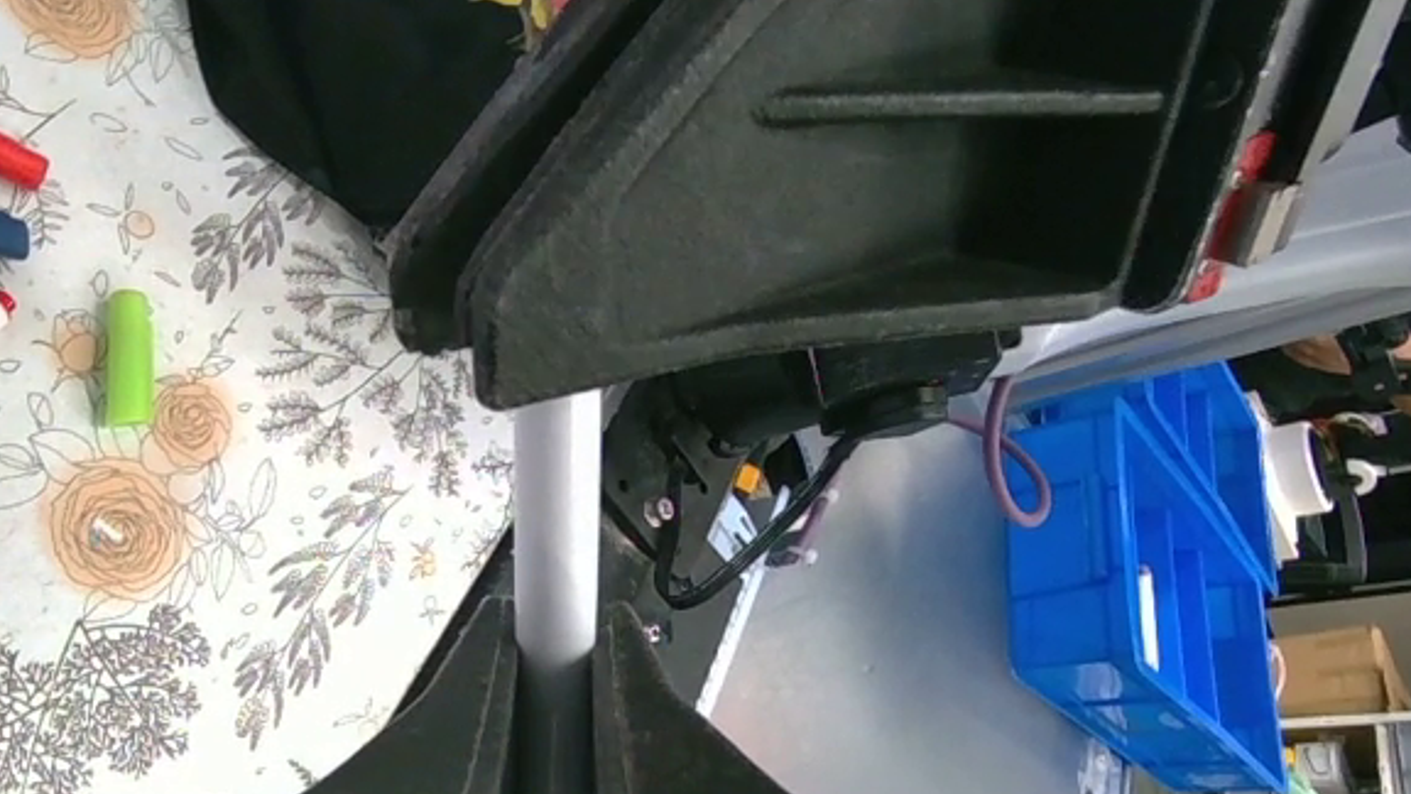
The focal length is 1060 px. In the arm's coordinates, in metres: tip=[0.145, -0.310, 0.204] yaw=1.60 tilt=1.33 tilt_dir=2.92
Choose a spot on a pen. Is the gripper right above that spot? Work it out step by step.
Pen: pixel (557, 486)
Where the gripper would land: (42, 732)
Gap right in the picture ~ -0.029 m (measured in the arm's xy plane; from this camera angle, the point appears right of the landing spot)
Gap up in the picture ~ 0.005 m
Picture right, in the arm's axes = (cos(yaw), sin(yaw)) = (cos(1.60), sin(1.60)) = (-0.029, 1.000)
Picture up, in the arm's axes = (-sin(yaw), cos(yaw)) = (-1.000, -0.029)
Move = gap right * picture right + gap up * picture up = -0.029 * (-0.029, 1.000) + 0.005 * (-1.000, -0.029) = (-0.004, -0.029) m
New position = tip + move = (0.145, -0.310) + (-0.004, -0.029) = (0.141, -0.339) m
Length of the move = sqrt((-0.004)**2 + (-0.029)**2) = 0.029 m
Lined up (within 0.02 m)? 0.029 >= 0.02, so no
